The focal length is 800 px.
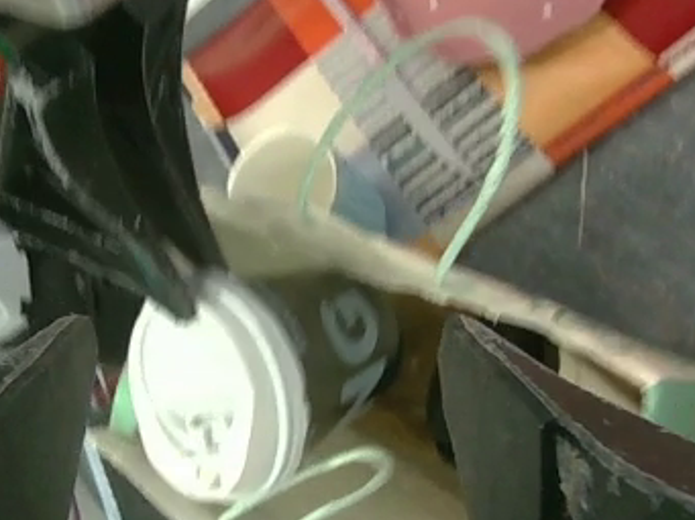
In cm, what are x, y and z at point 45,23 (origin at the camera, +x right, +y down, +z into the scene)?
(-7.9, -6.2, 20.0)

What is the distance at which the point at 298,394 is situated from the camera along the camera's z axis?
0.282m

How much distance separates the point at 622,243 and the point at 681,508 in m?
0.482

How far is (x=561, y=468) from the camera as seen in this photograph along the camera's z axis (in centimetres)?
8.9

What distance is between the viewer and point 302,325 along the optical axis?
0.301 m

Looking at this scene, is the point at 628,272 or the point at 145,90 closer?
the point at 145,90

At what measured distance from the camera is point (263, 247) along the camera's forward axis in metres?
0.334

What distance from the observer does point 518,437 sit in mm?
103

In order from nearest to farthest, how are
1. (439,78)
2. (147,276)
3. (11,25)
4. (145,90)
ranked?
1. (11,25)
2. (145,90)
3. (147,276)
4. (439,78)

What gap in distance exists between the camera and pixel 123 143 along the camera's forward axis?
254 mm

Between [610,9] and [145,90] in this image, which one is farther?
[610,9]

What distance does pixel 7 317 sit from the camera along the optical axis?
517 millimetres

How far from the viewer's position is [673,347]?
49.9cm

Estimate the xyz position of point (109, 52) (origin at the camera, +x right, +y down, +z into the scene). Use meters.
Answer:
(-0.071, -0.062, 0.230)

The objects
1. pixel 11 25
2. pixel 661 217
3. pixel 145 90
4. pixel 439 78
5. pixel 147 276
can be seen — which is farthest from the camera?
pixel 439 78

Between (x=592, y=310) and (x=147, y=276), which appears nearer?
(x=147, y=276)

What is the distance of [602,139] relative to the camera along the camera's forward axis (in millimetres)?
544

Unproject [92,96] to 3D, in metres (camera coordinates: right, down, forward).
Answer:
(-0.071, -0.045, 0.215)

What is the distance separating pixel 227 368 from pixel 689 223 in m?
0.345

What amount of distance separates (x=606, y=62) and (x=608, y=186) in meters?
0.087

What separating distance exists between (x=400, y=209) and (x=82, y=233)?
351 millimetres

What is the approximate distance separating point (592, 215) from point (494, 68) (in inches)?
5.17
